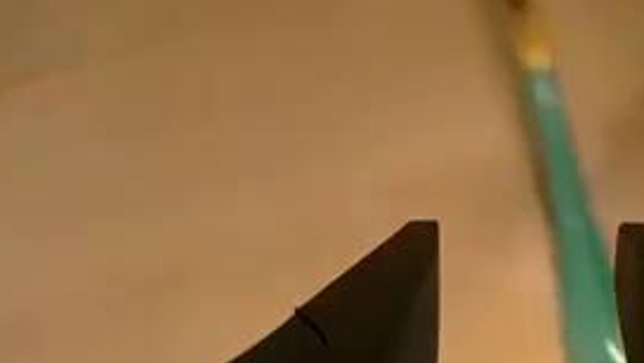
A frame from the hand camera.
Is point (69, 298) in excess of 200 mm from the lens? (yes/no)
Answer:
No.
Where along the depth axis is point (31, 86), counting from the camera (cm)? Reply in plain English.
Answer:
The camera is separated from point (31, 86) by 13.0 cm.
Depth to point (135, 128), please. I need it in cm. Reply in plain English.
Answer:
From the viewpoint of this photo, point (135, 128) is 13.7 cm away.
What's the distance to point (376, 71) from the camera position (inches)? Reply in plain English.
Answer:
Point (376, 71) sits 5.3 in from the camera.
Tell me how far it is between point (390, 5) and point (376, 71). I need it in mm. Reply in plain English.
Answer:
The actual distance between point (390, 5) and point (376, 71) is close to 13 mm.
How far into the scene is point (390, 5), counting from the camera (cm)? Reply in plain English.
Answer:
Point (390, 5) lies at roughly 12.8 cm from the camera.
